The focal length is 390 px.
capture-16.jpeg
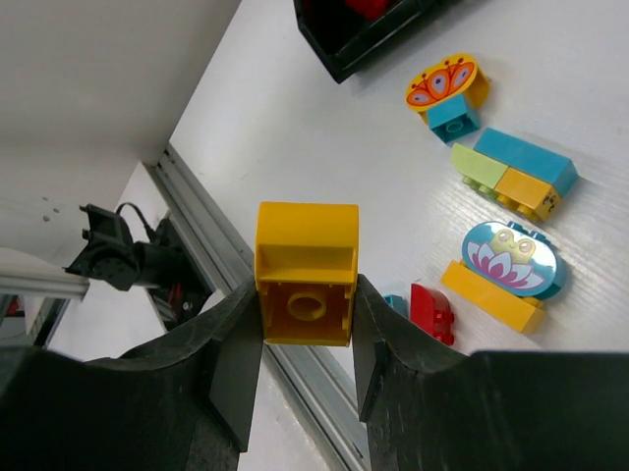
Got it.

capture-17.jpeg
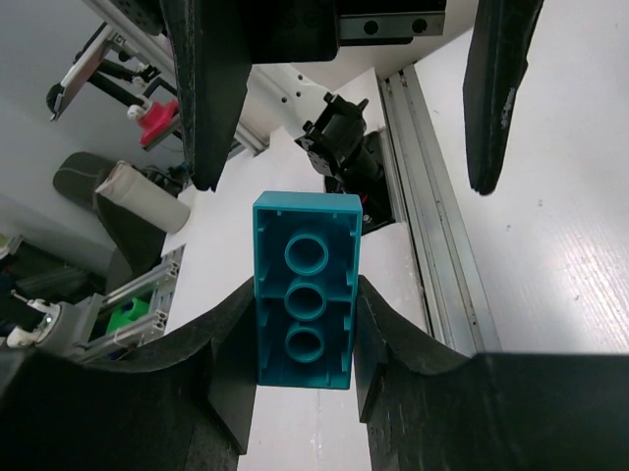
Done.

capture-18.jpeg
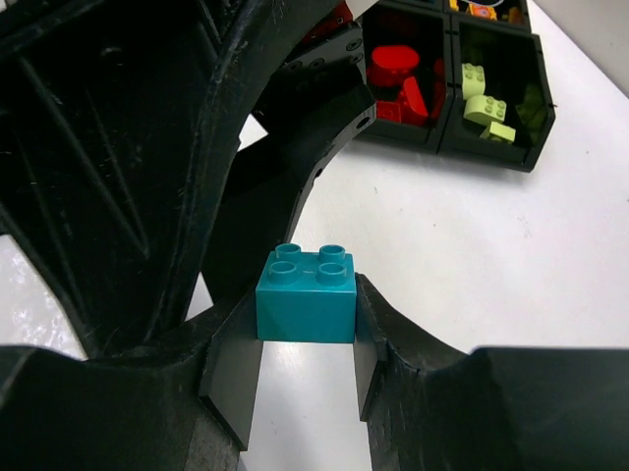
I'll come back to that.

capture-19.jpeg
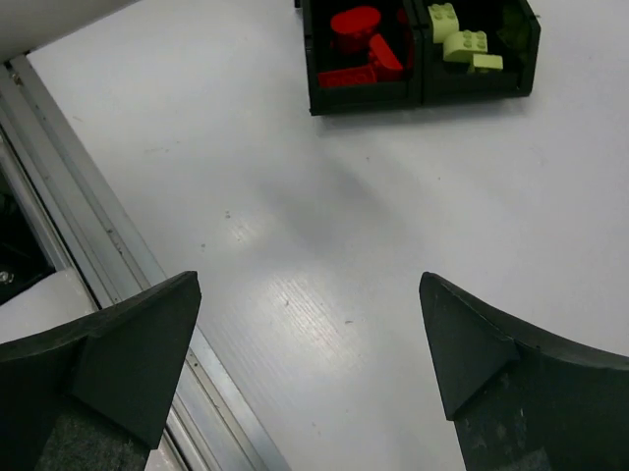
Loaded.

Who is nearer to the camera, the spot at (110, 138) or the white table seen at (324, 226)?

The white table seen at (324, 226).

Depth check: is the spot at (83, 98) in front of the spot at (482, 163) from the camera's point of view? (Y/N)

N.

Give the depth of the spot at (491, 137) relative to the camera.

42.4 centimetres.

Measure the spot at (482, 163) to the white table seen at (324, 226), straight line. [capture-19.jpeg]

18.3 centimetres.

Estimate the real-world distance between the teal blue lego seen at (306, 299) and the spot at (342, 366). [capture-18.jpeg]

26.2 centimetres.

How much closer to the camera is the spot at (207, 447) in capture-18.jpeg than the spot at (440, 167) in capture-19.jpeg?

33.6 centimetres.

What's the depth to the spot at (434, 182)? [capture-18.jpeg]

46.4 centimetres.

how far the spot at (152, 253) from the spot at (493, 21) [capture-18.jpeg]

54.6 centimetres.

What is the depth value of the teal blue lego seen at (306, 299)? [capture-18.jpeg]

11.9 centimetres.

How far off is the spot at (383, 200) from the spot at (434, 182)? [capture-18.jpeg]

7.3 centimetres.

